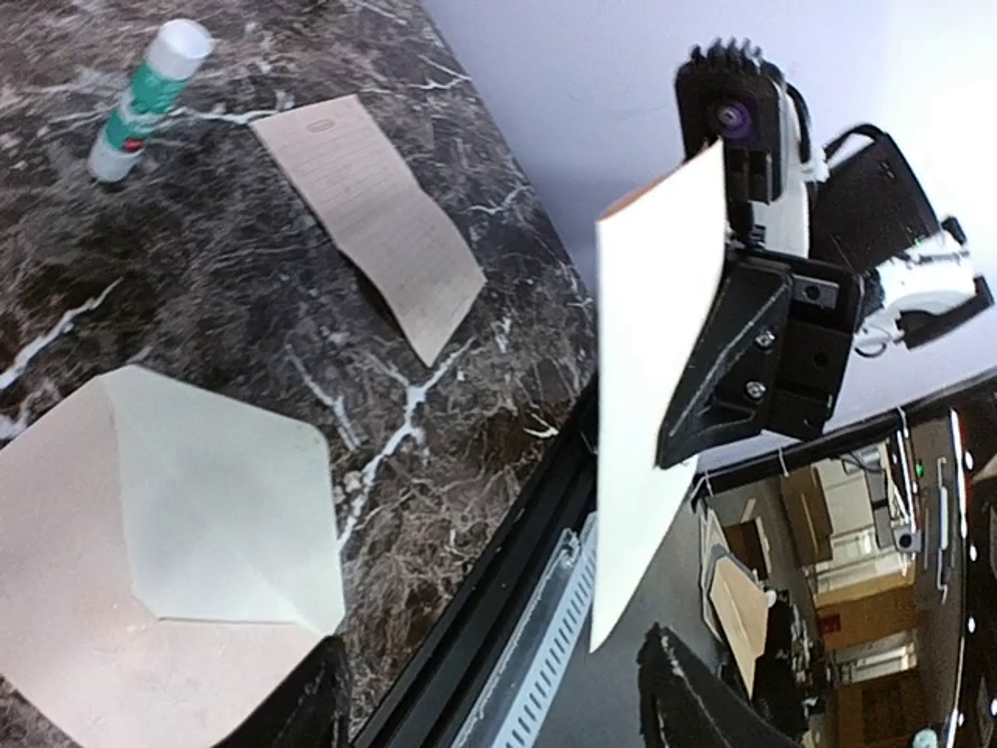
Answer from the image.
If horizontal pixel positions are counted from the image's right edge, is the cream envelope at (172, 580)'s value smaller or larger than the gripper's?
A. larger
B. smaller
A.
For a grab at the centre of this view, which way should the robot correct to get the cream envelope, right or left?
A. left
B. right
A.
